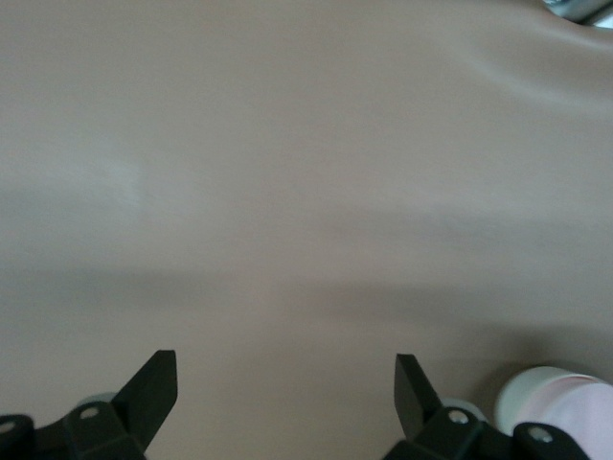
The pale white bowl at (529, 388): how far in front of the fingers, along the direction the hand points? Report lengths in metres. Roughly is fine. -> 0.19 metres.
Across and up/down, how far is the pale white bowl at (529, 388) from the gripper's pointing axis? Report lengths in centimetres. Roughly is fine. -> 23 centimetres to the right, 11 centimetres down.
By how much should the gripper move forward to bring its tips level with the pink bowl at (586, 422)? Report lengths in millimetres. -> 168 millimetres.
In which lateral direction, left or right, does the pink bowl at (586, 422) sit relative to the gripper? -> Right.
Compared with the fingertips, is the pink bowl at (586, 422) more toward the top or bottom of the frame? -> Bottom.
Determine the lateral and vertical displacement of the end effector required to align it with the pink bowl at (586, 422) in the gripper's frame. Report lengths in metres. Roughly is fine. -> 0.27 metres to the right, 0.13 metres down.
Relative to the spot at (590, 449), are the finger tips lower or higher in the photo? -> Higher.
